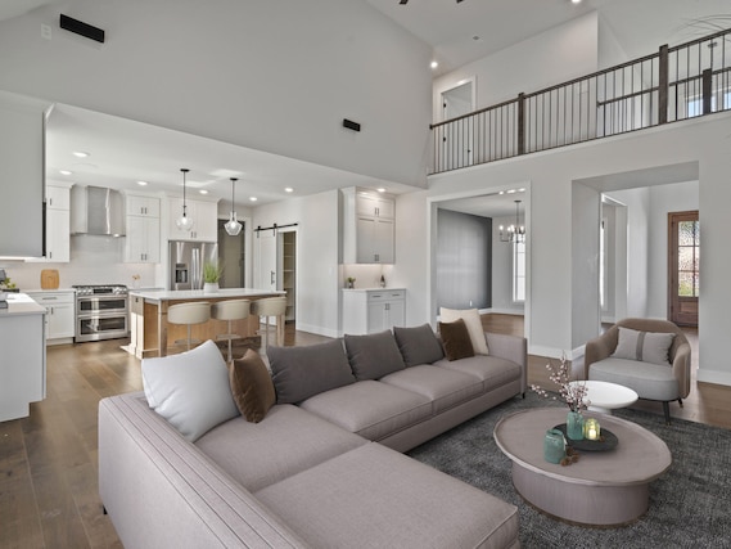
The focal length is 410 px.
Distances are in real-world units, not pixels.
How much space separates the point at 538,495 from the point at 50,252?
7.69 metres

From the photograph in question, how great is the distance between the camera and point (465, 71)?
792 cm

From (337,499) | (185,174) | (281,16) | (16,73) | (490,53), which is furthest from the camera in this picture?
(490,53)

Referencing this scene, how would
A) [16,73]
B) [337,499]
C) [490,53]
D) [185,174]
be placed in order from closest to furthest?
1. [337,499]
2. [16,73]
3. [185,174]
4. [490,53]

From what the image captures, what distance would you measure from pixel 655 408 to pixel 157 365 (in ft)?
13.5

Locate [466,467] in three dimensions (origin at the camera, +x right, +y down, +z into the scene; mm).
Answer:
(660, 1251, 2629)

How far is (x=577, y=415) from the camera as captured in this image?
228cm

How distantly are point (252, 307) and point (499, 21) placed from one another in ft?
19.6

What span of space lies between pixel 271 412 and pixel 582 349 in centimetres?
515

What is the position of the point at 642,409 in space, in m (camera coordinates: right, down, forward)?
(2.53, 1.23, 3.67)

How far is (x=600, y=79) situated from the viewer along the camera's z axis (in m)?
6.47

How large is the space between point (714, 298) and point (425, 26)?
5.73 metres

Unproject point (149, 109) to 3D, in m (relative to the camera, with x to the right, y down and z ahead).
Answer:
(-2.14, -1.63, 4.05)

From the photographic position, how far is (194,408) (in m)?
2.09

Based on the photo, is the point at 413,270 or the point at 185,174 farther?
the point at 413,270

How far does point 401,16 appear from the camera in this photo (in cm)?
651

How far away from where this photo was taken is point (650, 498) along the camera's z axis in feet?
7.47

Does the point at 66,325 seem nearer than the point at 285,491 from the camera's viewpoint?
No

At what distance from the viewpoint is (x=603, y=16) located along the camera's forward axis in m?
6.21

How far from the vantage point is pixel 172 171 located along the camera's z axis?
19.9 ft

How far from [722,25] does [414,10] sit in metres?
4.49

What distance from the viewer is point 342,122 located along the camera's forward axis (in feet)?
19.2

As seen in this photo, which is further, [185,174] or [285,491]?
[185,174]
